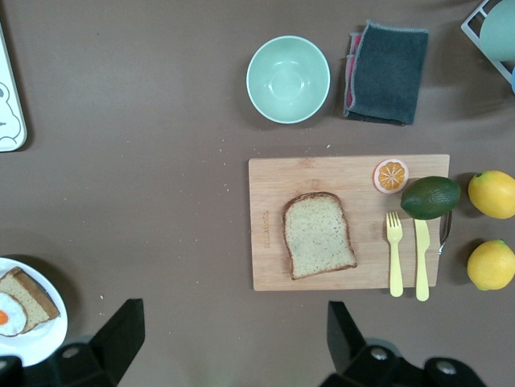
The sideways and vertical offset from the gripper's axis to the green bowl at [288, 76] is 5.9cm to the right and 20.3cm up.
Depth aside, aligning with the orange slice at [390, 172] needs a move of 22.8cm to the right and 5.5cm up.
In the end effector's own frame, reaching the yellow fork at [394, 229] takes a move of 24.1cm to the right, 4.0cm down and 35.3cm forward.
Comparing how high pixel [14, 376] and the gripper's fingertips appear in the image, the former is lower.
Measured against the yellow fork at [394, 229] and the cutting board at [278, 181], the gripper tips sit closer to the cutting board.
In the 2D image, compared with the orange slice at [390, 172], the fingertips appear lower.
